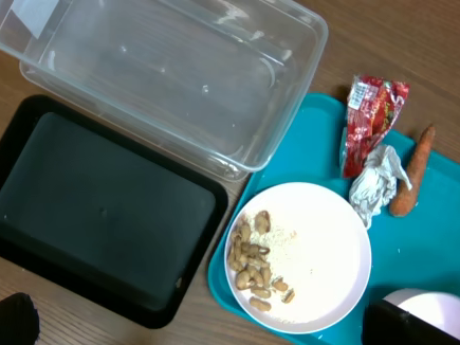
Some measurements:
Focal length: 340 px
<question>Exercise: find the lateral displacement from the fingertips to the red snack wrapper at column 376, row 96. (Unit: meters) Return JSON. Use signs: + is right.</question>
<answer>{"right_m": 0.220}</answer>
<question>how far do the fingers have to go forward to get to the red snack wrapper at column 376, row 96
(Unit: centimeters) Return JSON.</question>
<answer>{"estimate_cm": 36.4}</answer>
